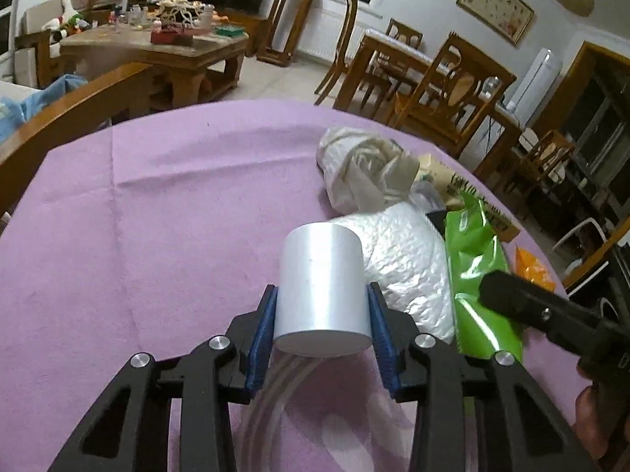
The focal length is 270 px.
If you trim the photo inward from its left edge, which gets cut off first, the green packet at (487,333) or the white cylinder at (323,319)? The white cylinder
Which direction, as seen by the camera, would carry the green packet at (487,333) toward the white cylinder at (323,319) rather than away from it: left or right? Left
